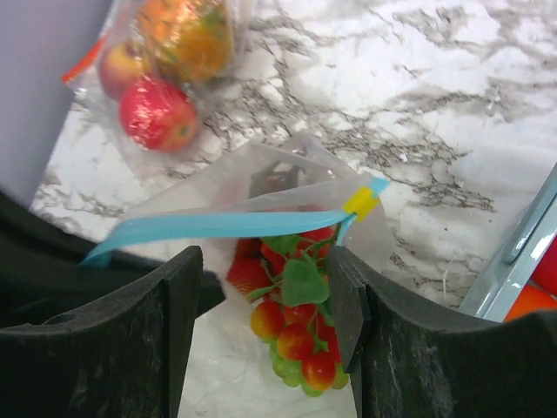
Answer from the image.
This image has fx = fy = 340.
Q: So how far away from us is point (56, 99) in this picture?
A: Approximately 503 millimeters.
Q: What's the distance to point (18, 279) from the camera position?
A: About 112 millimeters from the camera.
Q: Estimate how far point (56, 99) lies from point (217, 359) in the physical scene.
A: Close to 441 millimeters.
Q: I'd like to know which is nearer the camera: point (494, 279) or point (489, 228).
A: Looks like point (494, 279).
Q: Estimate the camera's range to point (76, 131).
A: 481 millimeters or so.
Q: From the camera's point of view, is point (217, 359) more than 150 millimeters away? Return a boolean.
A: True
Q: Camera-to-point (400, 262) range?
A: About 314 millimeters.
